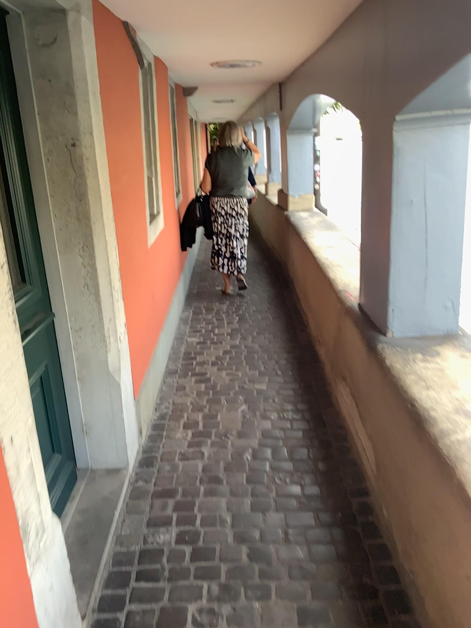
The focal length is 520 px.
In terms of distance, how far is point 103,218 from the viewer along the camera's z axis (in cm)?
207

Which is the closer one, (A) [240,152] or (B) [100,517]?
(B) [100,517]

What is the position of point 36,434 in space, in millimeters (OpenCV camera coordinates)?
(-745, 479, 1972)

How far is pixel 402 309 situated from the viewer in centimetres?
210

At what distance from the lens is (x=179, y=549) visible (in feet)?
6.40

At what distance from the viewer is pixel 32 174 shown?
6.04 ft

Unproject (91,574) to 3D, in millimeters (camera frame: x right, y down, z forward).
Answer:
(-497, 923, 1808)

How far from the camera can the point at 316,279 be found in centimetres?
358

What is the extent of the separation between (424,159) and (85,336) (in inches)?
59.0

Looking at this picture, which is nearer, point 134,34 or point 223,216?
point 134,34

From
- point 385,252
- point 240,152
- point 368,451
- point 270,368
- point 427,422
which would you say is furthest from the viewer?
point 240,152

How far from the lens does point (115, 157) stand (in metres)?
2.36

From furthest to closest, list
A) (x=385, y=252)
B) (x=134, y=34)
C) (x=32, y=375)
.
(x=134, y=34) > (x=385, y=252) > (x=32, y=375)

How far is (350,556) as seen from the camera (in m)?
1.88

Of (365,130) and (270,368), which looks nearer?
(365,130)

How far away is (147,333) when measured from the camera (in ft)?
9.20

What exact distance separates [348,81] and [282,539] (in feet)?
6.84

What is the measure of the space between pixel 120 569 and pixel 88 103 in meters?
1.70

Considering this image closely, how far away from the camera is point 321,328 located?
3527mm

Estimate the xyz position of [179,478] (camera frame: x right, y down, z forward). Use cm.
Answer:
(-25, 78, 238)

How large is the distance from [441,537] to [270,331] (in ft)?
9.57

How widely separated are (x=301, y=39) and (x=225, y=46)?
0.46 meters

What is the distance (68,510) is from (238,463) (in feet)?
2.58
